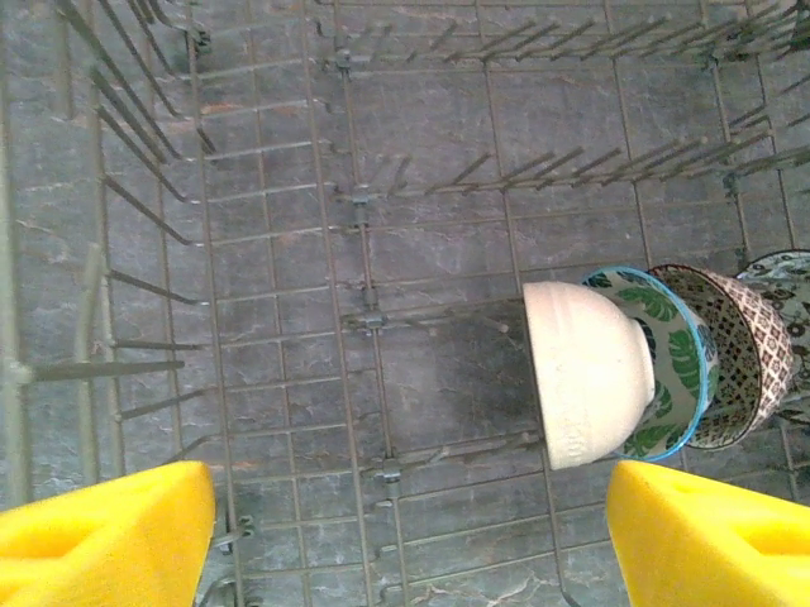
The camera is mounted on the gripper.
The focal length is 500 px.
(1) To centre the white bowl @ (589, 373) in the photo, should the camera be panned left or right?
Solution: right
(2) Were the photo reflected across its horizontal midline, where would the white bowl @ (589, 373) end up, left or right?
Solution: right
